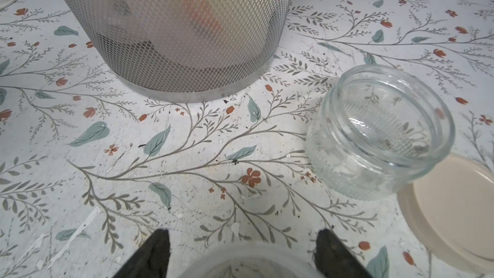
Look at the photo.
Moving the beige lid the least distance sideways to touch a side border, which border, right or left, would it touch? Answer in JSON. -> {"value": "right"}
To shift a zoomed-in viewing window from the jar over to the beige lid, would the window move right or left? Answer in JSON. -> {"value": "right"}
Would you need to subtract from the jar's x-coordinate to reach the centre's x? Answer in JSON. -> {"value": "yes"}
